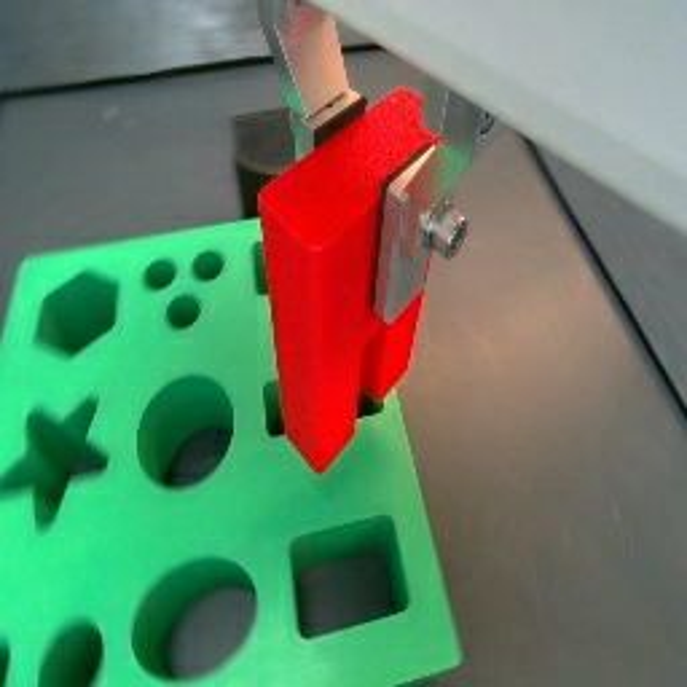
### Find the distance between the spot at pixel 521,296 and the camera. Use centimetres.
33.7 centimetres.

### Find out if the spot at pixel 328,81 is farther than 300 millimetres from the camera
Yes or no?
No.

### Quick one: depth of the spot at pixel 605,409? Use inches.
11.5 inches.

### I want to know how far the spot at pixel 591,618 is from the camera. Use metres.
0.235 metres.

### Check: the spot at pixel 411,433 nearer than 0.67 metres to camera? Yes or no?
Yes.

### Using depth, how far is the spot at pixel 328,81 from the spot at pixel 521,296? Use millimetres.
259 millimetres.

